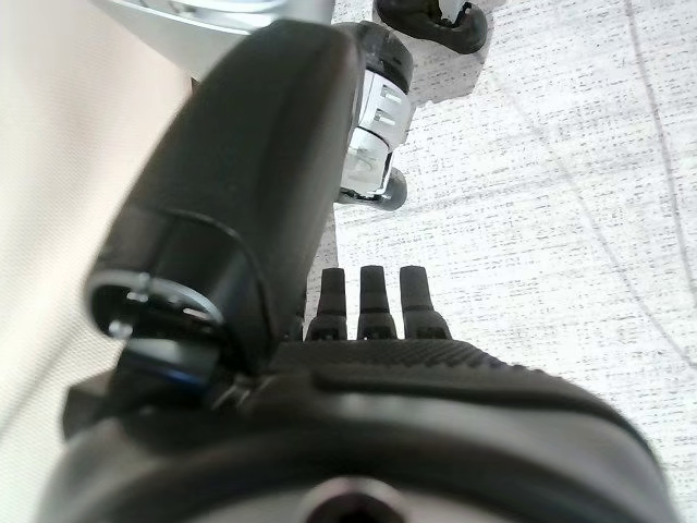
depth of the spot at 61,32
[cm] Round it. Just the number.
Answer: 33
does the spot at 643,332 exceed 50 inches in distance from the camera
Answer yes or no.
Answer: No.
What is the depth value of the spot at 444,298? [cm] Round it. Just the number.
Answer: 64
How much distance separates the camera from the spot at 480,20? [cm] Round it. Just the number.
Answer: 57
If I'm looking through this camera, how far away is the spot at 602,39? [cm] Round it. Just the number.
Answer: 56
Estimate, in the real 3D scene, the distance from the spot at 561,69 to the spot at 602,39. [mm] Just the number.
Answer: 79
